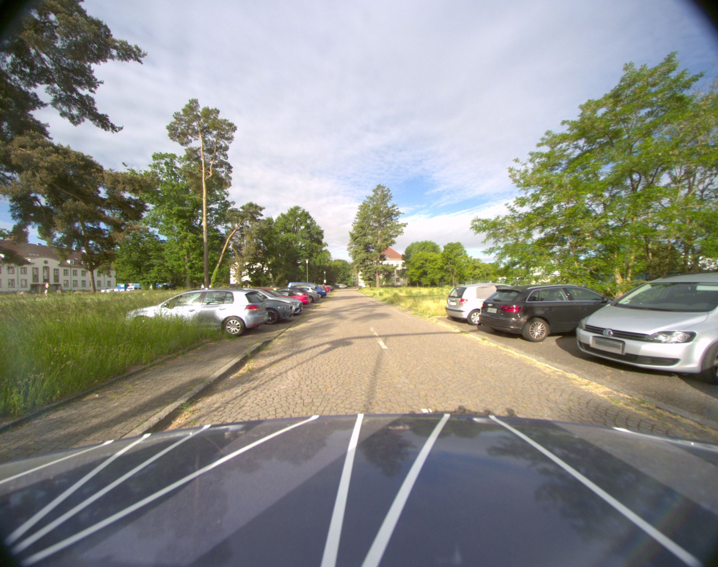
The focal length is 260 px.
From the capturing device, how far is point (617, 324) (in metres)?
4.47

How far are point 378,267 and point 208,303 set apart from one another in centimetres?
6316

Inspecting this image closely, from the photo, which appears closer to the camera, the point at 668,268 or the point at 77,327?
the point at 77,327

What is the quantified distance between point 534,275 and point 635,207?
14.3 ft

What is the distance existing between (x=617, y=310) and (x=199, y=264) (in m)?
57.7

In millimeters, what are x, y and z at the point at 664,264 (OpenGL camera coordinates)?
(13714, 850, -11334)

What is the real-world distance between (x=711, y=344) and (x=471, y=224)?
10.2 m

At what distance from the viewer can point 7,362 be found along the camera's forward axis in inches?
133

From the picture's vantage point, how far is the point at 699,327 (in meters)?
3.72

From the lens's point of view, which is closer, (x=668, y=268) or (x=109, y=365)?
(x=109, y=365)

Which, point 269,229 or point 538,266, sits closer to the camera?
point 538,266

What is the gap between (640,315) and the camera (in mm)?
4583

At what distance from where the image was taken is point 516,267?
12.8 meters

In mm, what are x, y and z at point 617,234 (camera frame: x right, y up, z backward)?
(10232, 1934, -10040)

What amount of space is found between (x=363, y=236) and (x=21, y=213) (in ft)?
213

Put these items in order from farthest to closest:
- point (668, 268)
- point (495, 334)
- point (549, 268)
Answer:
point (668, 268) > point (549, 268) > point (495, 334)

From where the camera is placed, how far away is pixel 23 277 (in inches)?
3056

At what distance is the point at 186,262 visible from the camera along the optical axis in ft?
161

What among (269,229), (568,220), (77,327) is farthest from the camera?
(269,229)

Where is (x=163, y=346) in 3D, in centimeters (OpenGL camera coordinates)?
(-409, -133, -538)

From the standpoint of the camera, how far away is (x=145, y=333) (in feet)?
17.7

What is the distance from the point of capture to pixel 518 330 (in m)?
6.32

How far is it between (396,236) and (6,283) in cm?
11130
